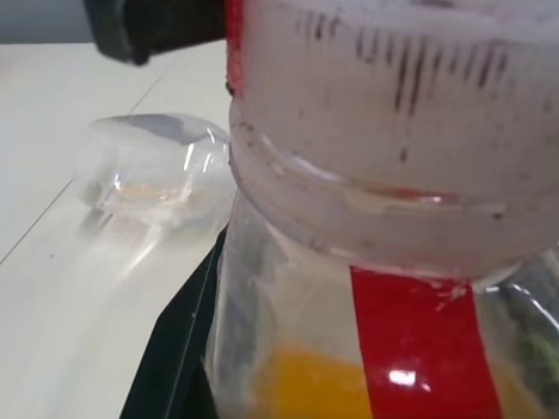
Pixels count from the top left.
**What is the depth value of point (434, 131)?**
It's 6.3 centimetres away.

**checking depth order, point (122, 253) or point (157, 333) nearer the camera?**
I'd say point (157, 333).

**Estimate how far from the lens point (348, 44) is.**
About 6.0 centimetres from the camera.

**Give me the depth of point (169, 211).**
I'd say 28.2 centimetres.

